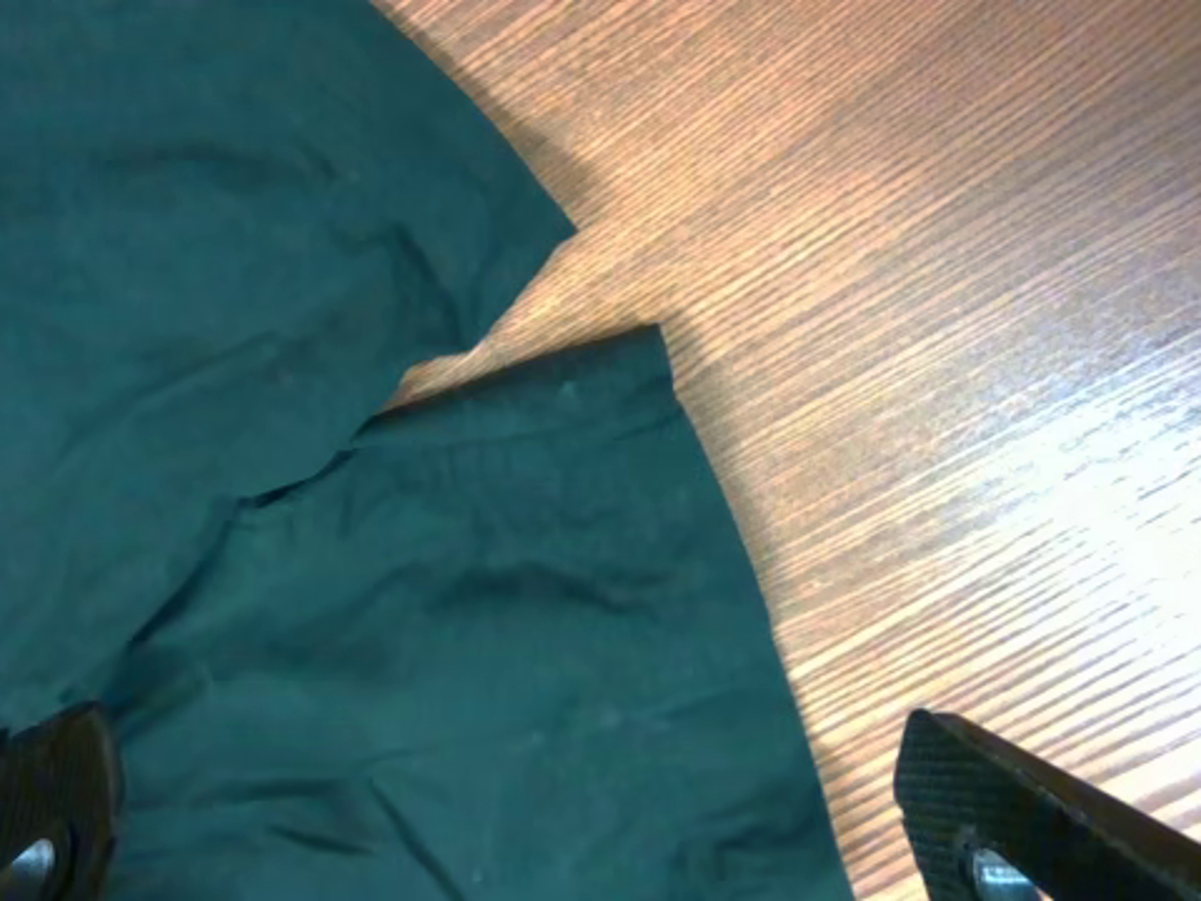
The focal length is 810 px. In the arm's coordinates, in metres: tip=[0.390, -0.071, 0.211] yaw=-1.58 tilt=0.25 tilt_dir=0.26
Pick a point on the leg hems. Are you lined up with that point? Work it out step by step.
Leg hems: pixel (609, 381)
Where the gripper would land: (568, 435)
Gap right in the picture ≈ 0.015 m
Gap up in the picture ≈ 0.020 m
Picture right, in the arm's axes = (cos(yaw), sin(yaw)) = (cos(-1.58), sin(-1.58)) = (-0.009, -1.000)
Picture up, in the arm's axes = (-sin(yaw), cos(yaw)) = (1.000, -0.009)
Move = gap right × picture right + gap up × picture up = 0.015 × (-0.009, -1.000) + 0.020 × (1.000, -0.009) = (0.020, -0.015) m
Goal = tip + move = (0.390, -0.071) + (0.020, -0.015) = (0.410, -0.086) m
Length of the move = √(0.020² + (-0.015)²) = 0.025 m
Lined up (within 0.02 m)? 0.025 ≥ 0.02, so no
